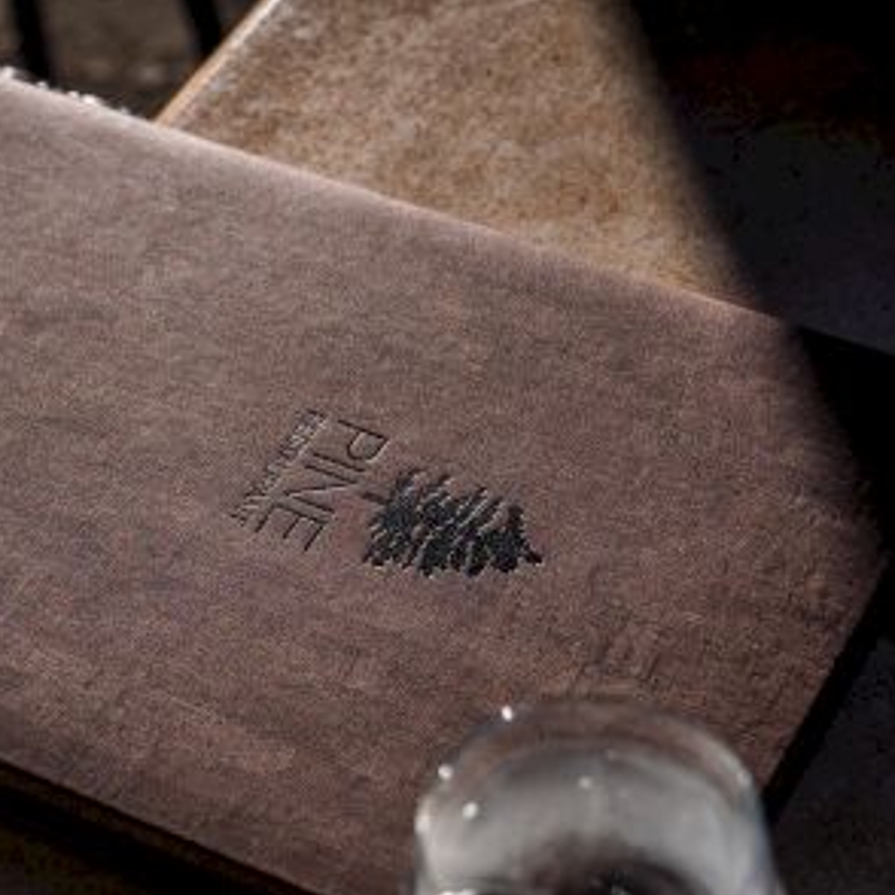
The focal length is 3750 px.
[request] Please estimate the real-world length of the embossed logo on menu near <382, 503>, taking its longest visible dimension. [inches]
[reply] Along its longest axis, the embossed logo on menu near <382, 503> measures 2.8 inches.
